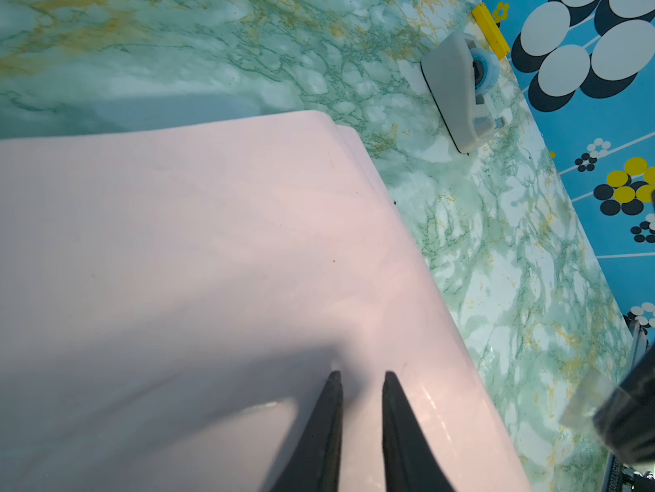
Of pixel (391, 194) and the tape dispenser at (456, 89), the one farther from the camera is the tape dispenser at (456, 89).
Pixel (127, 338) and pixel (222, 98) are 15.2cm apart.
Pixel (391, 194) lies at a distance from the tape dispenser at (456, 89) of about 15.2cm.
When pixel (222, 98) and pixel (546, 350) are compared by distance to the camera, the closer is pixel (222, 98).
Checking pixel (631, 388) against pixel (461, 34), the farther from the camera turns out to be pixel (461, 34).
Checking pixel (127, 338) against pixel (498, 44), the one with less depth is pixel (127, 338).
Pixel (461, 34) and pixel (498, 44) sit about 25.4cm from each other.
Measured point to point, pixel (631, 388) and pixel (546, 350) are 27.8cm apart.
